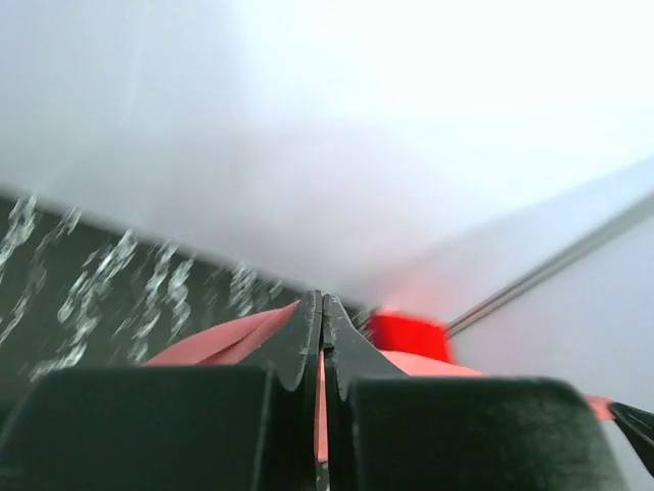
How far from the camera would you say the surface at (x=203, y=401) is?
3.2cm
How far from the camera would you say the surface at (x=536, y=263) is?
98.4cm
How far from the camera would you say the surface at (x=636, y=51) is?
58.6cm
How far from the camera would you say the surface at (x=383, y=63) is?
55.8cm
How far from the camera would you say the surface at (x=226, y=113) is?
59.0cm
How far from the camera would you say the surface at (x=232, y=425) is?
3.1cm
